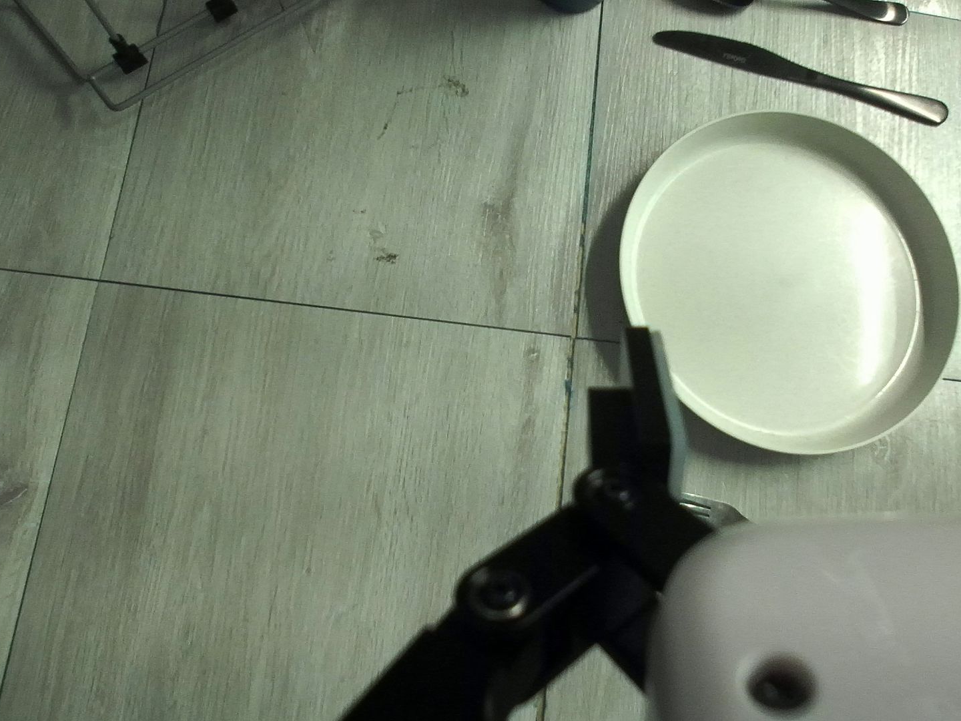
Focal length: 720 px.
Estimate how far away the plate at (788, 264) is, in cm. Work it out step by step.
Physical size ≈ 25.2 cm
Edge pixels: (696, 129), (888, 431)
Size in pixels = √((888 − 696)² + (431 − 129)²) = 358 px
Distance from the camera = focal length × physical size / size in pixels = 720 × 25.2 / 358 = 50.7 cm
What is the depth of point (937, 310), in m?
0.526
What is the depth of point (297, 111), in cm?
50.6
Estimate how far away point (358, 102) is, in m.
0.513
